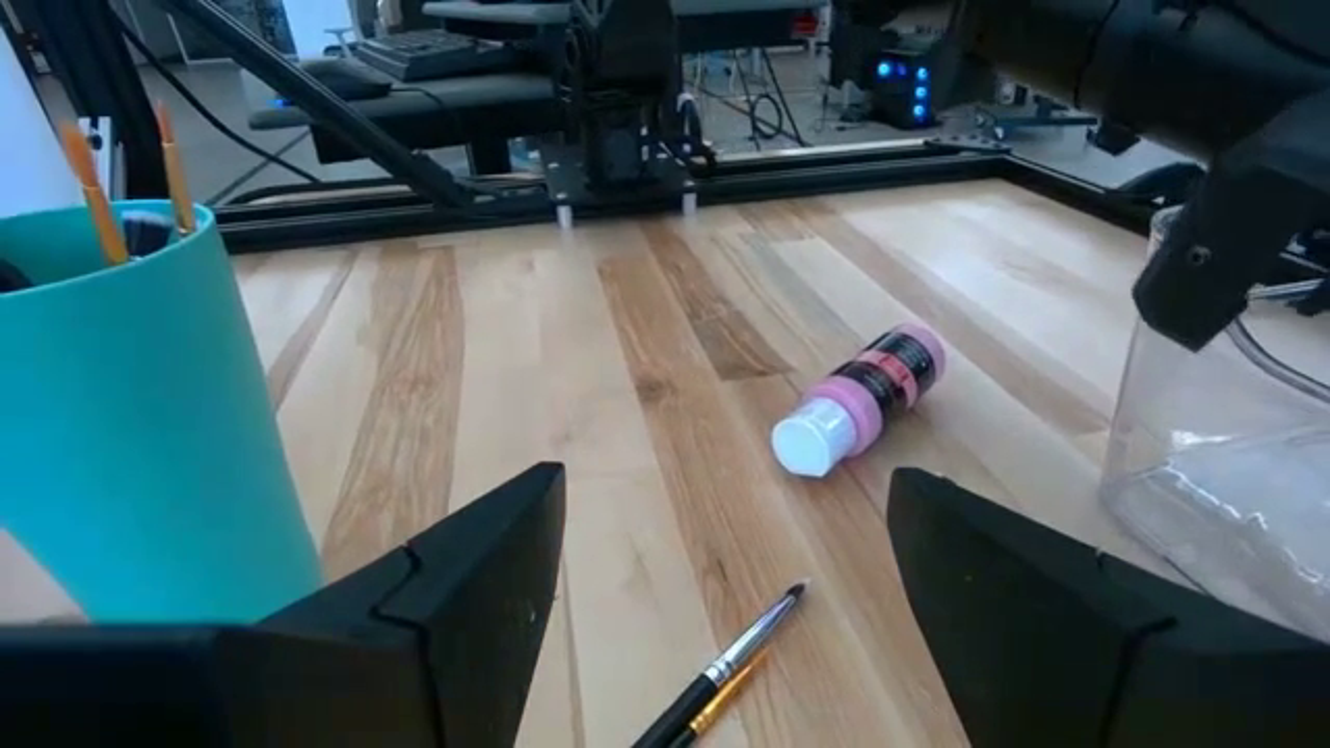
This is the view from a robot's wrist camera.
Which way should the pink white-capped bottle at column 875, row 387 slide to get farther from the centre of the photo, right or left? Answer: right
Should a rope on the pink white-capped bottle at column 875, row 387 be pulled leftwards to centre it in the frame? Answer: yes
